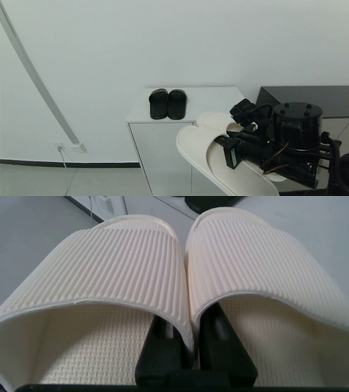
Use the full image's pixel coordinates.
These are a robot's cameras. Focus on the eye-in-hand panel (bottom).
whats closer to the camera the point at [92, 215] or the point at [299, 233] That's the point at [299, 233].
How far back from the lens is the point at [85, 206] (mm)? About 894 mm.
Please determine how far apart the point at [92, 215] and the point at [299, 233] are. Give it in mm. Straight line: 919 mm.
